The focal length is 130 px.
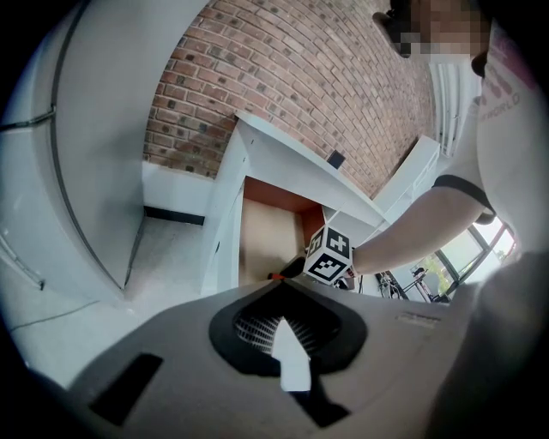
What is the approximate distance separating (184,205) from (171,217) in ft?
0.441

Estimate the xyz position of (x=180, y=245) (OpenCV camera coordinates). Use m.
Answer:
(-0.580, 0.164, 0.658)

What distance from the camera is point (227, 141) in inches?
23.60

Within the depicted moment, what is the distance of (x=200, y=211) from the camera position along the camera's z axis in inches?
30.27

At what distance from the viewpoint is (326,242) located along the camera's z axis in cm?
21.0

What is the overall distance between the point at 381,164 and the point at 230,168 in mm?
1571

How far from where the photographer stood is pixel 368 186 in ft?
4.377

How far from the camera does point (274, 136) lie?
5.50 inches

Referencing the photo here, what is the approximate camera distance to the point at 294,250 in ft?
1.389

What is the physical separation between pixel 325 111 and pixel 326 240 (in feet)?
2.747

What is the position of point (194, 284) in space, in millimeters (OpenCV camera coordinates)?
(-440, 347, 568)

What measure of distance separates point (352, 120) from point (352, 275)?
1014 mm

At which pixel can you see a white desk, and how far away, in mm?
[296,167], 229 mm

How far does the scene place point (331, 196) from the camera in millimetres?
328

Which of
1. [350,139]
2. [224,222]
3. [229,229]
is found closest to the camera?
[229,229]

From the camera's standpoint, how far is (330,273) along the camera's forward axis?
0.709 ft

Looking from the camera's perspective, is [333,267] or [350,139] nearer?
[333,267]

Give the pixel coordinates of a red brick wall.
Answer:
[300,78]

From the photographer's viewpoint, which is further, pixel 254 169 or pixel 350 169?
pixel 350 169
